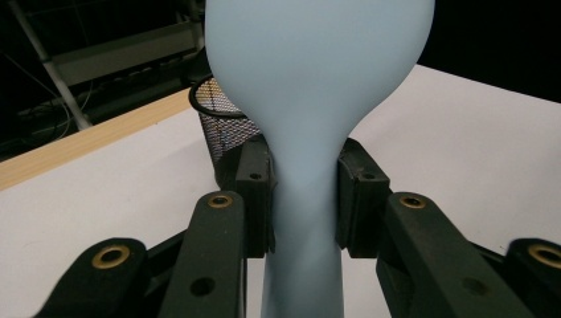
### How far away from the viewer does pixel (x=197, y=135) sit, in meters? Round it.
Pixel (x=197, y=135) sits about 0.36 m away.

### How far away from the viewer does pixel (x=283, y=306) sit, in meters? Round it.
Pixel (x=283, y=306) sits about 0.10 m away.

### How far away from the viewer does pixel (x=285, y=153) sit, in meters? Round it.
Pixel (x=285, y=153) sits about 0.10 m away.

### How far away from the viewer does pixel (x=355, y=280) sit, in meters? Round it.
Pixel (x=355, y=280) sits about 0.21 m away.

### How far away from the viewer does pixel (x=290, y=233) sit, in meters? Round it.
Pixel (x=290, y=233) sits about 0.09 m away.

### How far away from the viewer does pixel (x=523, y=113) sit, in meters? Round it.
Pixel (x=523, y=113) sits about 0.37 m away.

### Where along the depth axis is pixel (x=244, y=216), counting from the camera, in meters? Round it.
Somewhere near 0.07 m.

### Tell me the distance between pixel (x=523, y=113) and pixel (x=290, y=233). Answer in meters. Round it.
About 0.43 m.

